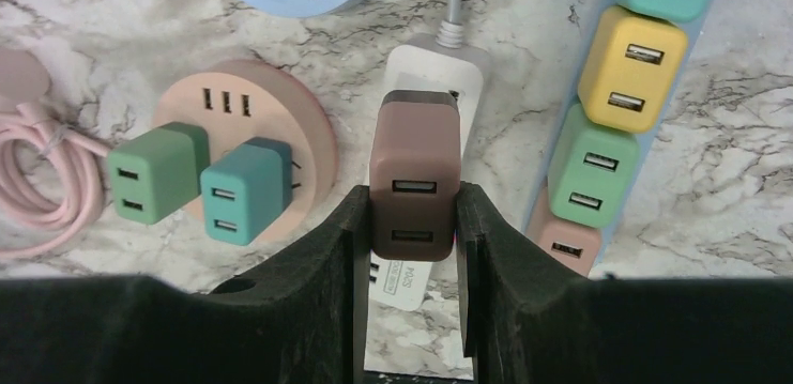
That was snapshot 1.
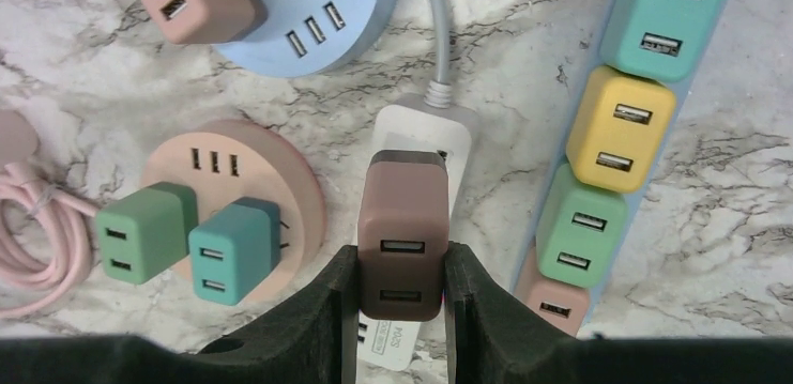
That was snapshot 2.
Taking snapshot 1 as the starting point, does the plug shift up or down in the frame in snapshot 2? down
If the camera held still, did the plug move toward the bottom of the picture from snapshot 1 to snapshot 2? yes
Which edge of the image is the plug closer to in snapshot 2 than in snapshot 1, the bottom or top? bottom
